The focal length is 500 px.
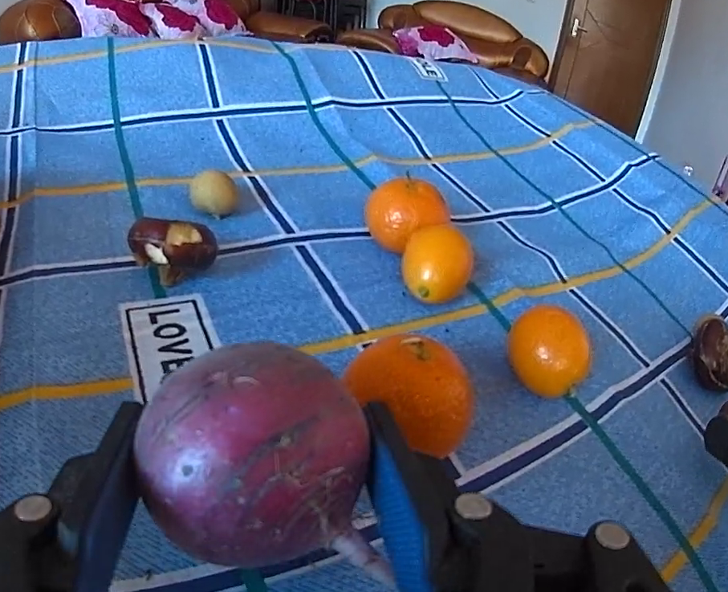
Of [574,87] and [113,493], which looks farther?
[574,87]

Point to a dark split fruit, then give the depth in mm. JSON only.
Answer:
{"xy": [172, 246], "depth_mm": 195}

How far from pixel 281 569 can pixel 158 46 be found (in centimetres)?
38.4

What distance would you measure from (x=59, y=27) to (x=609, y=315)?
2.538 metres

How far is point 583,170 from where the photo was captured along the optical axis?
1.376 ft

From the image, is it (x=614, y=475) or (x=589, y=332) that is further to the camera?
(x=589, y=332)

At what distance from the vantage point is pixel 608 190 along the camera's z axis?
1.314 ft

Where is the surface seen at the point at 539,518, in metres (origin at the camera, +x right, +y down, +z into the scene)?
(0.068, 0.079, 0.159)

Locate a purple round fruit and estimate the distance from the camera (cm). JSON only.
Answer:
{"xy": [252, 455], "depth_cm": 8.3}

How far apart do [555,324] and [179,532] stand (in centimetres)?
17.2

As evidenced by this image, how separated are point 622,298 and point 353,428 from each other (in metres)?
0.270

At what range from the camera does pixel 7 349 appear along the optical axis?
157mm

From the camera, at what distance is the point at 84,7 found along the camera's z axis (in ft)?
5.941

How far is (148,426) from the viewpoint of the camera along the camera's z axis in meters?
0.087

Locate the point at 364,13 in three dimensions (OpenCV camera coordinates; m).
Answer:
(0.120, -2.446, 3.800)

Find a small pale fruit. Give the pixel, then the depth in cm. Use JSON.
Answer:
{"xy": [213, 193], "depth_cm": 25.7}

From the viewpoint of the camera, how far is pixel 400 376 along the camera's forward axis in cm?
15.2

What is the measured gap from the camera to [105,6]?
184.6 cm

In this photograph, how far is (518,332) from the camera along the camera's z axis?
207 millimetres

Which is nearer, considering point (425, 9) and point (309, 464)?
point (309, 464)
